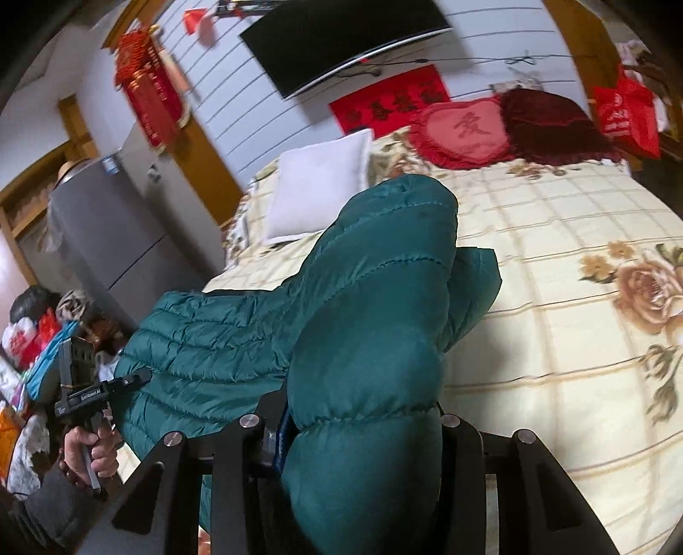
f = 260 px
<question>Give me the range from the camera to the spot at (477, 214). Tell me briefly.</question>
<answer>Maybe 0.453 m.</answer>
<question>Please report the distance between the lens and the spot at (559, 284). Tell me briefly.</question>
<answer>I'd say 0.245 m.</answer>
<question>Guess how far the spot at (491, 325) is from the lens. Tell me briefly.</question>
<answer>I'd say 0.265 m.</answer>
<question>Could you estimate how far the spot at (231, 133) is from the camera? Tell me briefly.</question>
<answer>Close to 1.068 m.</answer>
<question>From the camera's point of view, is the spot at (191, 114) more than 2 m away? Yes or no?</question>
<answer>No.</answer>
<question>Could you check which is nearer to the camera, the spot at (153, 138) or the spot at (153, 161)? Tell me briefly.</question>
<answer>The spot at (153, 138), I think.</answer>
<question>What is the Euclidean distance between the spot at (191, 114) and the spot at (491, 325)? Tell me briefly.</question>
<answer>It's about 1.612 m.</answer>
